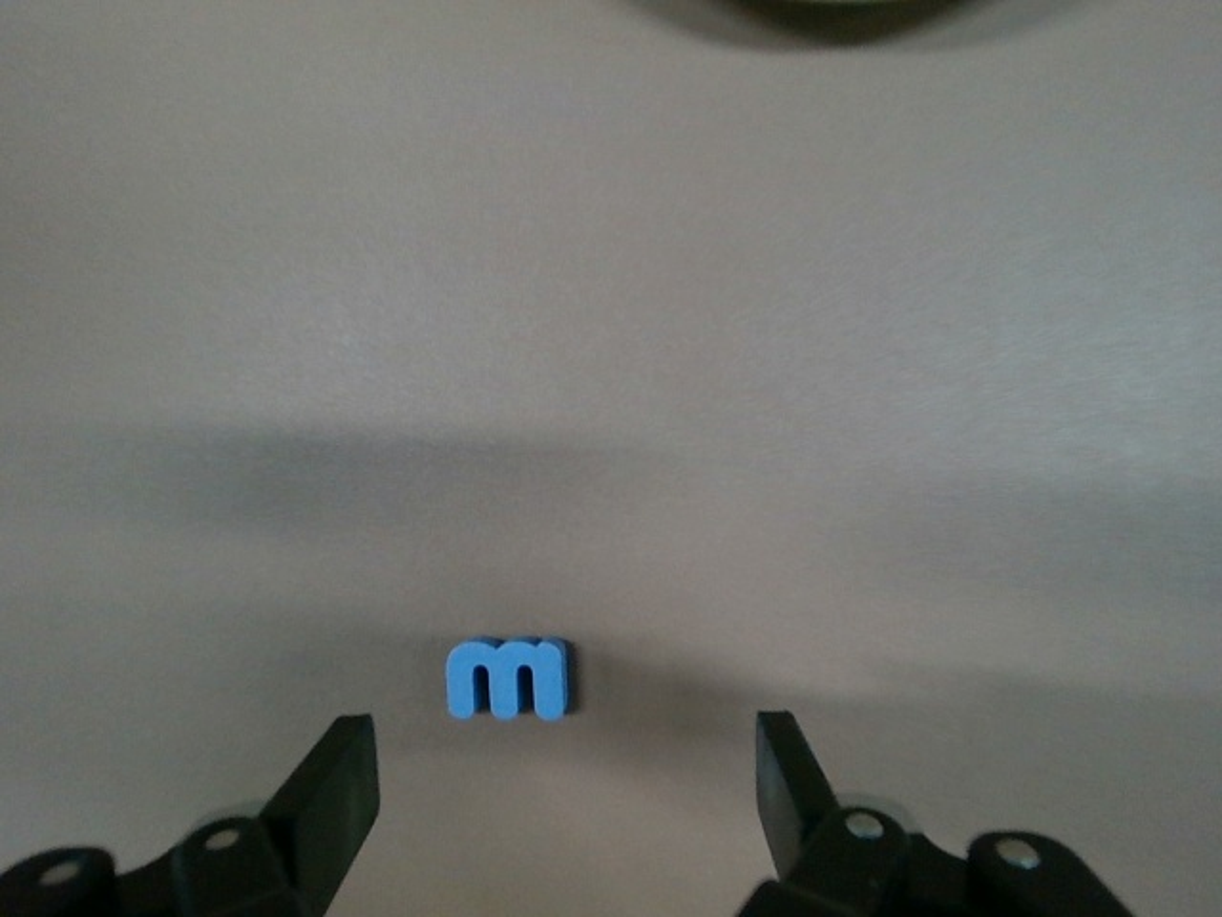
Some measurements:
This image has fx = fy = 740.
> Please, the length of the small blue lowercase letter at 508,681? Report lengths in cm. Digits only.
3.9
> For my lab report, what is the width of the small blue lowercase letter at 508,681? Report lengths in cm. Digits only.
2.4
> Estimate the camera's range to the small blue lowercase letter at 508,681. Report lengths in cm. Digits only.
22.3
